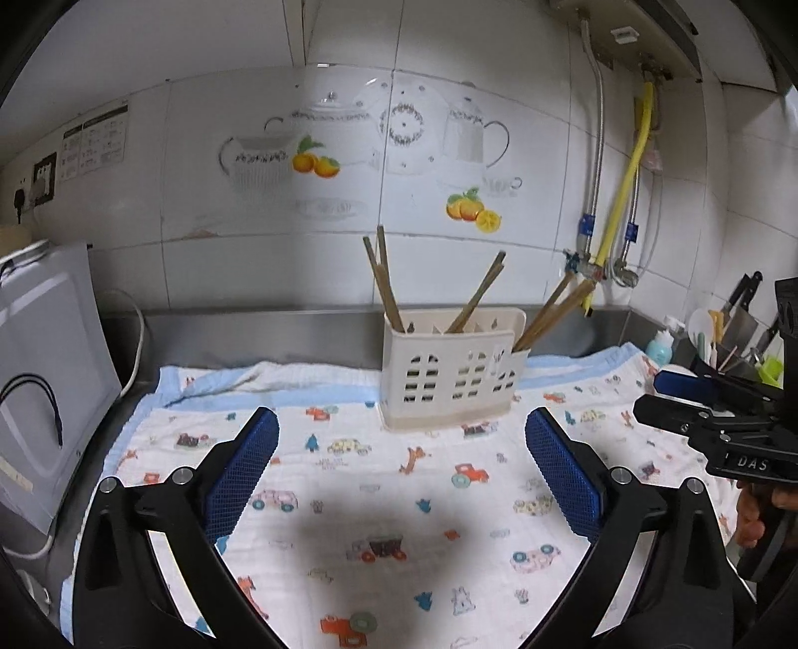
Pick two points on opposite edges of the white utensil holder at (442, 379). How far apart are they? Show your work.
Physical size: about 15.5 cm
Opposite edges: (452, 309), (455, 425)
Apparent size = sqrt((455 - 452)^2 + (425 - 309)^2) = 116 px
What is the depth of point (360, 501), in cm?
27.3
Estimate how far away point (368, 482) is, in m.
0.30
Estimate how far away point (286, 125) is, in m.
0.33
